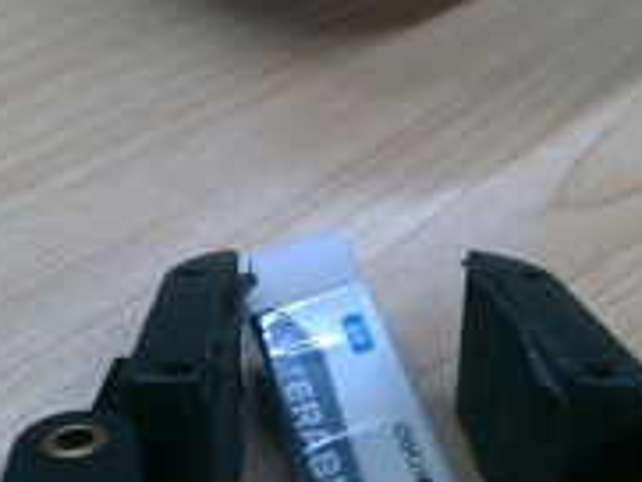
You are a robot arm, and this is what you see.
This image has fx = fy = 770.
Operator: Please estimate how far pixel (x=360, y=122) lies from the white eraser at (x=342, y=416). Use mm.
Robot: 69 mm
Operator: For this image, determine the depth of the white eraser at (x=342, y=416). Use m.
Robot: 0.085 m
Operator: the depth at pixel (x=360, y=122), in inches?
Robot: 5.5 in
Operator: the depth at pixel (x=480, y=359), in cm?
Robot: 8.8 cm
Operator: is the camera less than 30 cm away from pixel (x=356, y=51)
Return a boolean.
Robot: True
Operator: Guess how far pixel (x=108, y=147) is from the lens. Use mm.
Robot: 133 mm
